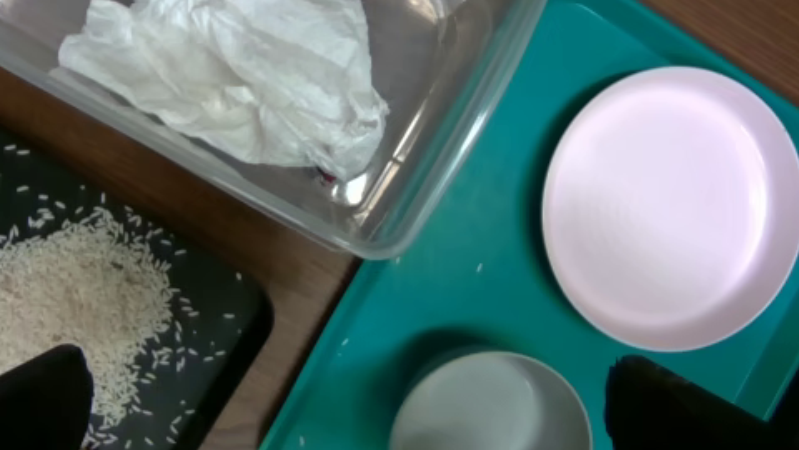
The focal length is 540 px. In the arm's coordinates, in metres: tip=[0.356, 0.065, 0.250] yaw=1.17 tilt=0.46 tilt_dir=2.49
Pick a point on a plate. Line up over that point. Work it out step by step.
Plate: at (673, 197)
Going straight down, the gripper lands at: (300, 231)
Gap right in the picture: about 0.257 m
Gap up in the picture: about 0.023 m
Picture right, in the arm's axes = (cos(yaw), sin(yaw)) = (cos(1.17), sin(1.17)) = (0.390, 0.921)
Picture up, in the arm's axes = (-sin(yaw), cos(yaw)) = (-0.921, 0.390)
Move = gap right * picture right + gap up * picture up = 0.257 * (0.390, 0.921) + 0.023 * (-0.921, 0.390) = (0.079, 0.246) m
Goal = tip + move = (0.356, 0.065) + (0.079, 0.246) = (0.435, 0.311) m
Distance to move = sqrt(0.079^2 + 0.246^2) = 0.258 m
Lined up before the move (within 0.02 m)? 0.258 >= 0.02, so no
